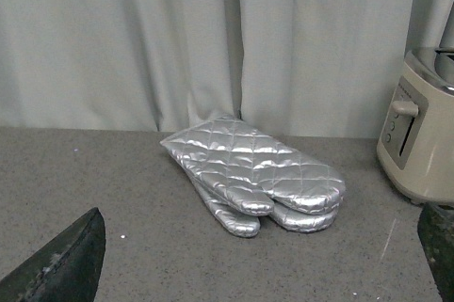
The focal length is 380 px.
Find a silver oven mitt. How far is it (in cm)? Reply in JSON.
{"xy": [248, 174], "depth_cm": 53.5}
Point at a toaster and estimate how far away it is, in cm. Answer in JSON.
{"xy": [451, 141], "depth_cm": 46.1}
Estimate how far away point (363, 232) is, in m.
0.487
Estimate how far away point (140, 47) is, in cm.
61.5
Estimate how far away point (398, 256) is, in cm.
45.4
